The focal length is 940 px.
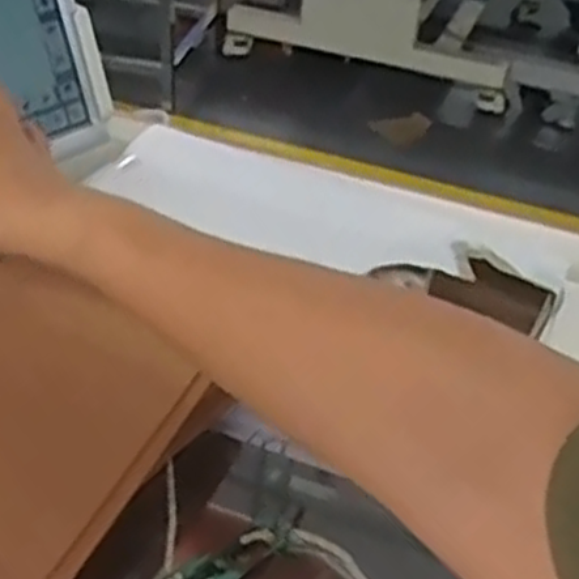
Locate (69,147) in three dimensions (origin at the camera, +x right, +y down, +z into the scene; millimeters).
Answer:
(-157, -102, 666)

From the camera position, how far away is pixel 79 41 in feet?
2.14

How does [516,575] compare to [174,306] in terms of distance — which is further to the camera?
[174,306]

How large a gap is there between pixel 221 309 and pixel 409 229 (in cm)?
23.6

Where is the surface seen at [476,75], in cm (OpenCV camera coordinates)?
(52.4, -60.4, 271.5)

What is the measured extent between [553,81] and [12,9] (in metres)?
2.26

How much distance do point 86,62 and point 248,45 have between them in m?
2.29

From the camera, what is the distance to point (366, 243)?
23.81 inches

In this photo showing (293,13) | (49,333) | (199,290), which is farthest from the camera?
(293,13)

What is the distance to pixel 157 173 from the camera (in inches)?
25.22

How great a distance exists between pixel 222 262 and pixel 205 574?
0.485 ft

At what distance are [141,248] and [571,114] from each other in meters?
2.44

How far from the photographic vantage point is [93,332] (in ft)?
1.58

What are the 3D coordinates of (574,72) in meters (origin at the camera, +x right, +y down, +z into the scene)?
(0.769, -0.588, 2.631)

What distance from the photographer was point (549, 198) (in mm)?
2464

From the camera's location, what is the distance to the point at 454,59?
268.5 cm

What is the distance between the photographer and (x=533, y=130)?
267.5 centimetres

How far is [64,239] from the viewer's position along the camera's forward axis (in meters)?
0.44

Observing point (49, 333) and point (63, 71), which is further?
point (63, 71)

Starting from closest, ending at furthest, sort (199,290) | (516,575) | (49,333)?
(516,575) → (199,290) → (49,333)

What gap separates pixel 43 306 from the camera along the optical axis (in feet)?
1.62

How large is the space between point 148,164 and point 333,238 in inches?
5.45
